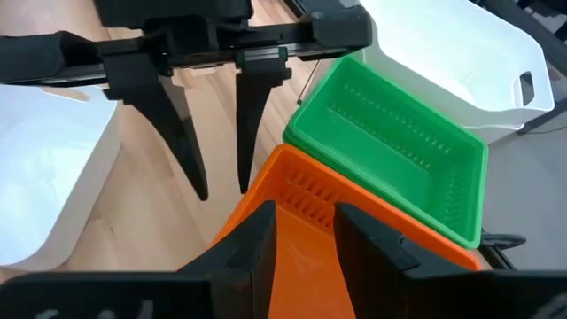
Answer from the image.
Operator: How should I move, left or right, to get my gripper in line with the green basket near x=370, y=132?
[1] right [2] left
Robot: 1
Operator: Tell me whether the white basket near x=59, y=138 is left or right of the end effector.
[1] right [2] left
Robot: 2
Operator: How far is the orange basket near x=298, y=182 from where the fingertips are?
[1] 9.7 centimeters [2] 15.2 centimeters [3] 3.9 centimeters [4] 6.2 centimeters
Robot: 1
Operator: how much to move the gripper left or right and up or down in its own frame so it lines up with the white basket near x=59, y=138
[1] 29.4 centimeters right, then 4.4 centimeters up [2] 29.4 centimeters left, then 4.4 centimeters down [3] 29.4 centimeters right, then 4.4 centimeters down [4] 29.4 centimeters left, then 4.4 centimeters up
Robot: 2
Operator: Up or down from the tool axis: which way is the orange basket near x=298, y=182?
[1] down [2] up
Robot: 1
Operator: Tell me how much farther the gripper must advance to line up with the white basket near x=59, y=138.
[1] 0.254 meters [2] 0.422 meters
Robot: 1
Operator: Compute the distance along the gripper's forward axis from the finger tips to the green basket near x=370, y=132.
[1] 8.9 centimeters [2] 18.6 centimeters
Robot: 2
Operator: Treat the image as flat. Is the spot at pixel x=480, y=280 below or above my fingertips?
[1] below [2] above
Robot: 1
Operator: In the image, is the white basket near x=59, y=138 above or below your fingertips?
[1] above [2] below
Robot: 1
